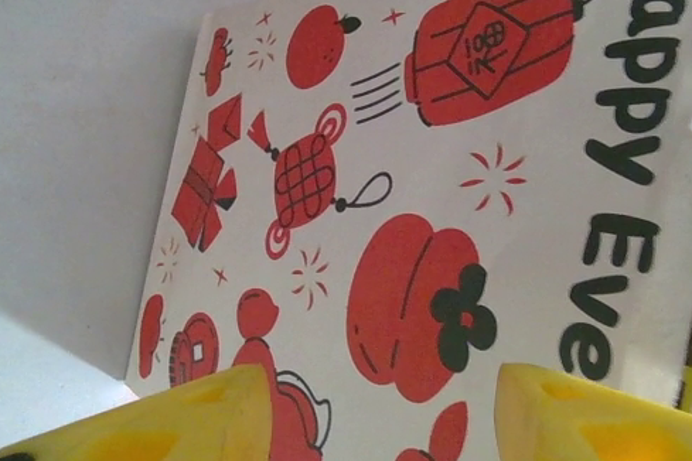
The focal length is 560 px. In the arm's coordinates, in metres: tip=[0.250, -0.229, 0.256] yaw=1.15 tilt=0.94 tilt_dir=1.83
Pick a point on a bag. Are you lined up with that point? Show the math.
Bag: pixel (467, 185)
Where the gripper would land if lowered straight down: (9, 295)
Gap right in the picture ~ 0.070 m
Gap up in the picture ~ 0.041 m
Picture right, in the arm's axes = (cos(yaw), sin(yaw)) = (cos(1.15), sin(1.15)) = (0.408, 0.913)
Picture up, in the arm's axes = (-sin(yaw), cos(yaw)) = (-0.913, 0.408)
Move = gap right * picture right + gap up * picture up = 0.070 * (0.408, 0.913) + 0.041 * (-0.913, 0.408) = (-0.009, 0.081) m
New position = tip + move = (0.250, -0.229) + (-0.009, 0.081) = (0.241, -0.148) m
Distance to move = sqrt((-0.009)**2 + 0.081**2) = 0.081 m
Lined up (within 0.02 m)? 0.081 >= 0.02, so no
